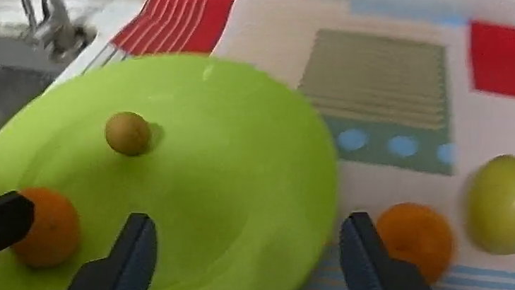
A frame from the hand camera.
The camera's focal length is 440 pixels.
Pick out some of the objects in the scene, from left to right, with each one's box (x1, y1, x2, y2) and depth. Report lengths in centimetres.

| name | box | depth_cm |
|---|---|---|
| orange fruit | [11, 187, 81, 268] | 18.9 |
| small brown longan | [105, 112, 151, 156] | 25.5 |
| orange fruit | [375, 202, 454, 284] | 17.2 |

